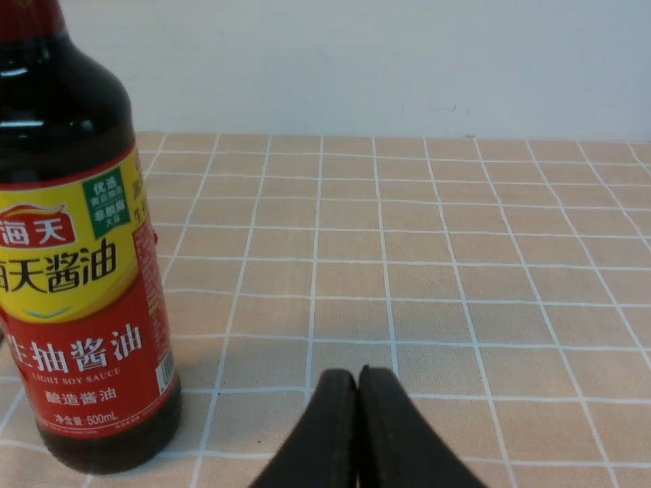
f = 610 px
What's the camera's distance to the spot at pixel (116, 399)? 10.0in.
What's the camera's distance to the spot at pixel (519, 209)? 19.2in.
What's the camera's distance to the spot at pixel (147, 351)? 10.1in.
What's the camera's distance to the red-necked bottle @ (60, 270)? 8.3in.
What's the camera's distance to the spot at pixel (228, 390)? 12.9in.
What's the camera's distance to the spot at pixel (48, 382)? 9.4in.
